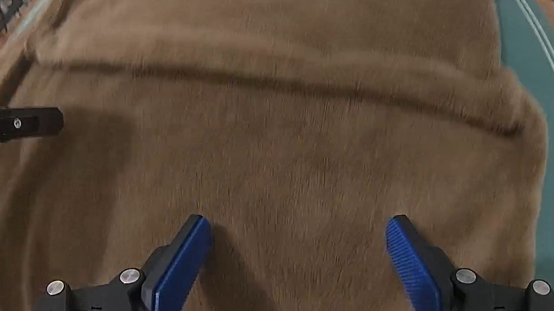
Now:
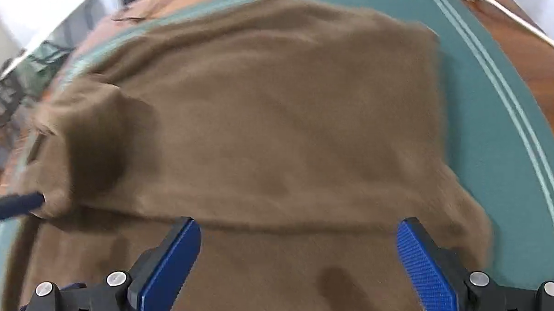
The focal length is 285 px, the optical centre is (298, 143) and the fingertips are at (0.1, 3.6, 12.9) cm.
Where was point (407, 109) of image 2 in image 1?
[463, 9]
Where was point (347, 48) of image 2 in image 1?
out of view
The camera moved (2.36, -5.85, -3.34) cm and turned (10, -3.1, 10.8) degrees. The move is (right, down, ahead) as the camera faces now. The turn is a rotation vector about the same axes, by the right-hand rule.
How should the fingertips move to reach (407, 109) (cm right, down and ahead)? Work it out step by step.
In image 1: (463, 9)
Lens distortion: too large to triangulate
Depth ≈ 19.2 cm
Right of the camera ≈ 7.7 cm
Down from the camera ≈ -2.4 cm
From the fingertips = (right, down, depth) − fingertips = (7.7, -2.4, 19.2) − (0.1, 3.6, 12.9) = (7.6, -6.0, 6.3) cm
Would the fingertips close on that exact spot? no
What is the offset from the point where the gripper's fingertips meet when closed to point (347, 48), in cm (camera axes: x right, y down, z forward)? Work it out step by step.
In image 1: out of view, so can't triangulate
Depth ≈ 22.6 cm
Right of the camera ≈ 4.0 cm
Down from the camera ≈ -7.9 cm
From the fingertips = (right, down, depth) − fingertips = (4.0, -7.9, 22.6) − (0.1, 3.6, 12.9) = (3.9, -11.5, 9.7) cm
Would the fingertips close on that exact spot? no
